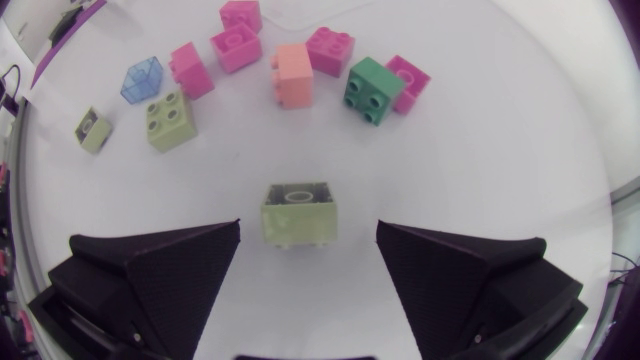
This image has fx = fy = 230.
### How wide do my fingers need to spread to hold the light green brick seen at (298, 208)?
3.0 cm

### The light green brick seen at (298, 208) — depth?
9.0 cm

